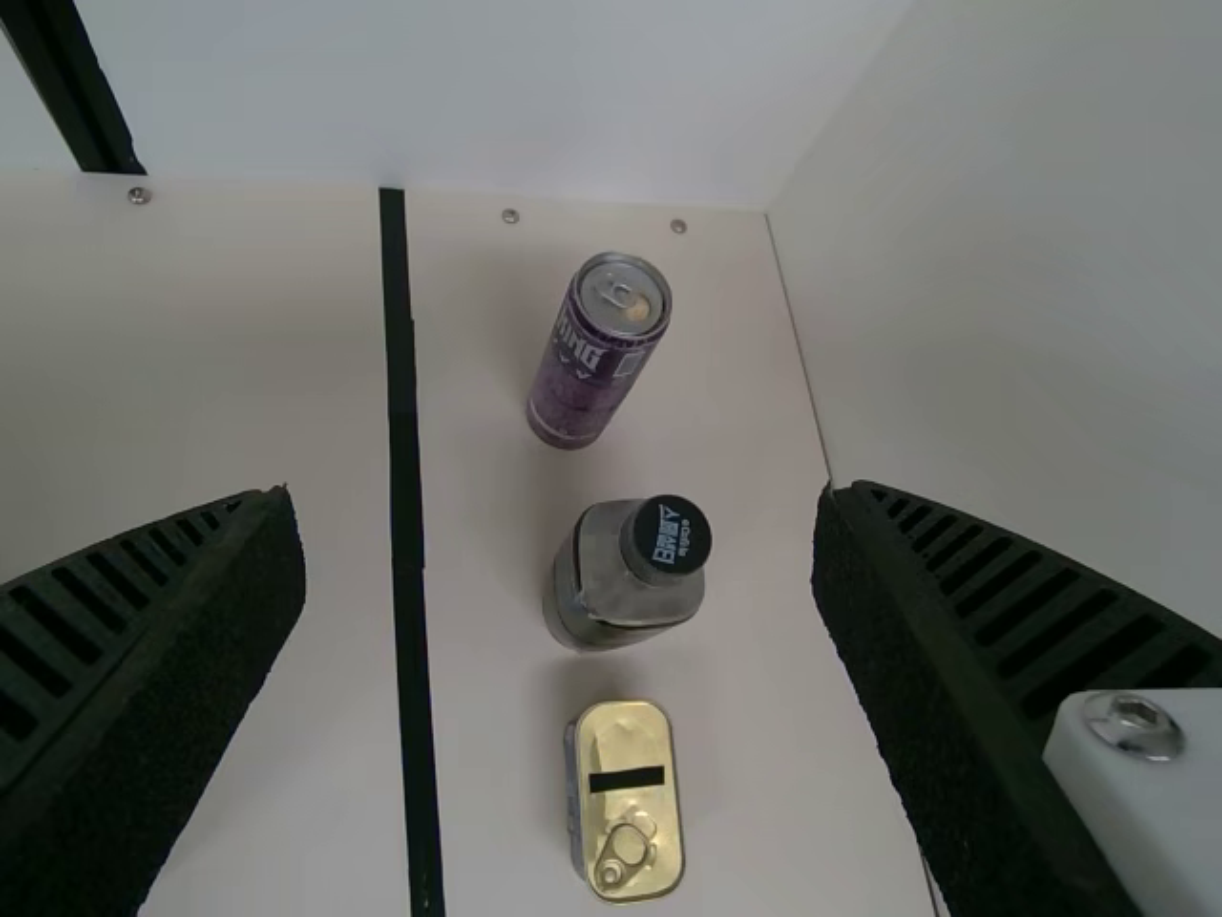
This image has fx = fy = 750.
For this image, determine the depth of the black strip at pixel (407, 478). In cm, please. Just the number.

49

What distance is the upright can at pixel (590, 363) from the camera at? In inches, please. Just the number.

16

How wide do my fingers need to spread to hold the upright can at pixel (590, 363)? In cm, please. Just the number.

6

